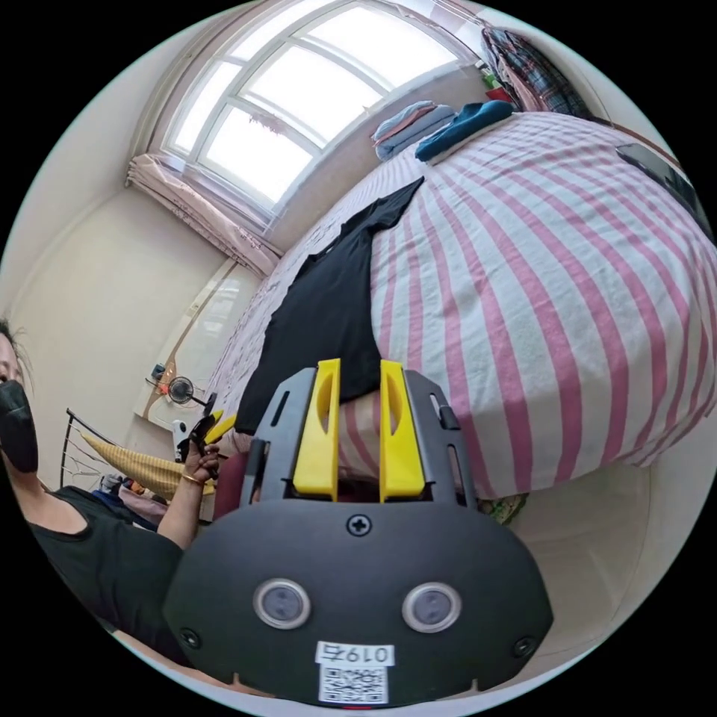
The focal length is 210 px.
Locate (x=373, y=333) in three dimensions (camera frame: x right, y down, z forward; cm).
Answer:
(1.5, -4.0, 26.9)

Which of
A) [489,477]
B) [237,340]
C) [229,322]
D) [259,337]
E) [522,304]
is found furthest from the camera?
[229,322]

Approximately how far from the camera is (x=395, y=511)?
0.047 meters

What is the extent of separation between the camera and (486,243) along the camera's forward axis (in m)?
0.191

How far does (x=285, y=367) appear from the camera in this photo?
0.455 metres

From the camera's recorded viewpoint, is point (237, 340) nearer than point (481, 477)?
No

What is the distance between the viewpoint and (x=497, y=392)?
0.447 ft

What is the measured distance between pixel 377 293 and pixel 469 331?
0.622 feet

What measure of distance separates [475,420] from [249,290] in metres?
2.866

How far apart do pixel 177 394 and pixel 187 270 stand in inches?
67.22

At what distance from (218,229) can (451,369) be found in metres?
3.018

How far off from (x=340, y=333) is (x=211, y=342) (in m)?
2.184

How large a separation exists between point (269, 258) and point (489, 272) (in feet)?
9.311

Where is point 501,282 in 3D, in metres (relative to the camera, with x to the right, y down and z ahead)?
(0.129, -0.075, 0.160)

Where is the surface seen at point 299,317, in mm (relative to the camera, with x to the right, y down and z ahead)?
(-173, -129, 564)

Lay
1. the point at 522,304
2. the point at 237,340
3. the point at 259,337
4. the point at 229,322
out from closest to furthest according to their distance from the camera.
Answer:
the point at 522,304 < the point at 259,337 < the point at 237,340 < the point at 229,322

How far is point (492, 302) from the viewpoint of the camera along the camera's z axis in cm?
16.2

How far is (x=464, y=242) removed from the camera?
0.222 meters

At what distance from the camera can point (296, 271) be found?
44.48 inches

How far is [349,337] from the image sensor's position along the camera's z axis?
30.5 centimetres

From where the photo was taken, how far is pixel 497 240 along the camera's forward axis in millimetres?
179

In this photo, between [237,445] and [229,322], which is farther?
[229,322]
